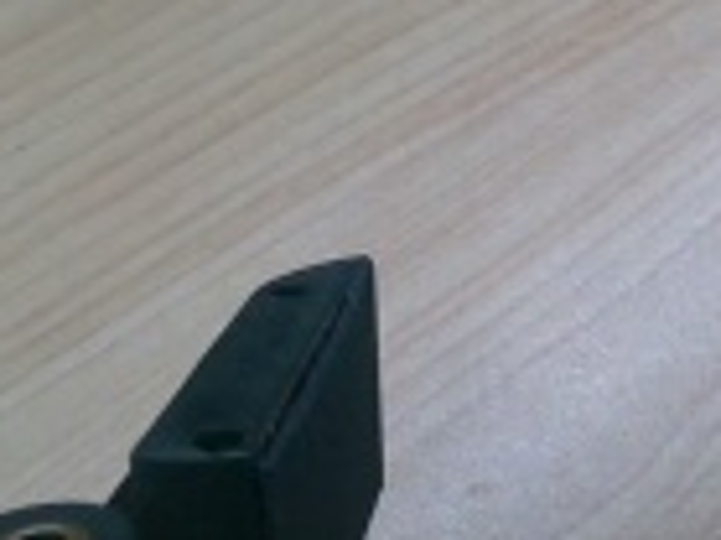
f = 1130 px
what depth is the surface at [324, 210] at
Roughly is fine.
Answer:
The depth is 7 inches.
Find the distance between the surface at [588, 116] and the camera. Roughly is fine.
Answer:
That's 7 inches.
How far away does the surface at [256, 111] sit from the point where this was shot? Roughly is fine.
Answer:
It's 7 inches away.
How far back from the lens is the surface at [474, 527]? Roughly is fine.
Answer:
5 inches, roughly.
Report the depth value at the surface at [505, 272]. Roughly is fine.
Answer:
Maybe 6 inches.
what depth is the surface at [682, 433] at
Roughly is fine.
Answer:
I'd estimate 6 inches.
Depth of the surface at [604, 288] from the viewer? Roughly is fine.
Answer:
The surface at [604, 288] sits about 6 inches away.
